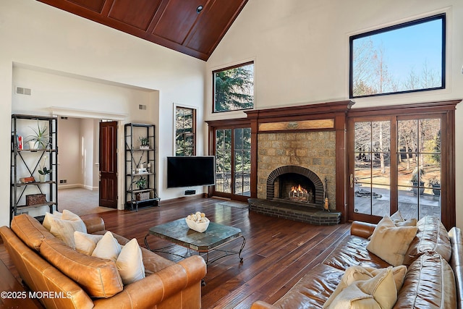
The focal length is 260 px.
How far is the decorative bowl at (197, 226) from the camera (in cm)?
348.2
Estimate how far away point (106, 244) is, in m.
2.014
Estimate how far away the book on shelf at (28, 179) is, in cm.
496.1
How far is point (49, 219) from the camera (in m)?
2.635
